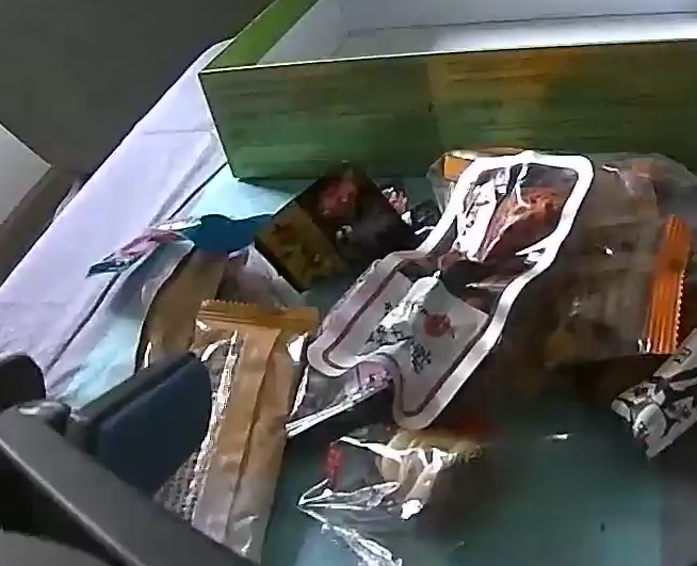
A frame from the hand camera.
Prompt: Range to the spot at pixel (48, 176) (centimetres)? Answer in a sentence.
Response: From the look of it, the spot at pixel (48, 176) is 160.6 centimetres from the camera.

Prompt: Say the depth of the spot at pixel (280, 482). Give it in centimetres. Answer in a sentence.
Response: The spot at pixel (280, 482) appears at a camera distance of 27.0 centimetres.

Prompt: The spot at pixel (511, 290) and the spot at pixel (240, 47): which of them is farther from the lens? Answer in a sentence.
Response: From the camera's viewpoint, the farther of the spot at pixel (511, 290) and the spot at pixel (240, 47) is the spot at pixel (240, 47).

